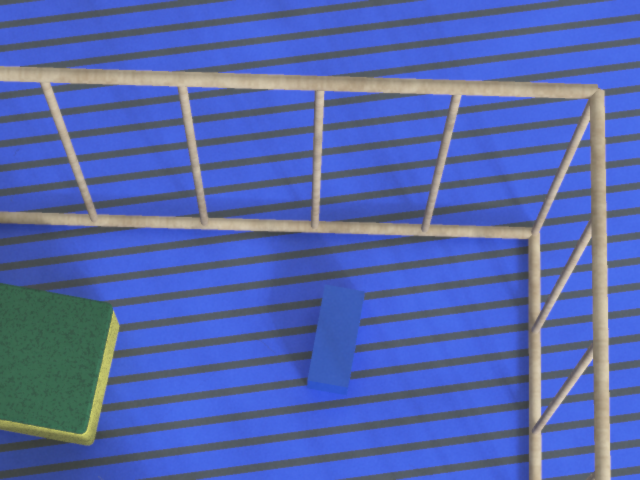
The point at (454,64) appears at a camera distance of 86.9 cm.
The depth of the block at pixel (335,339) is 81.4 cm.
Comparing how far the point at (449,127) and the point at (450,463) are from the camera, the nearer is the point at (449,127).
The distance between the camera and the point at (92,65) comes out to 86.7 cm.
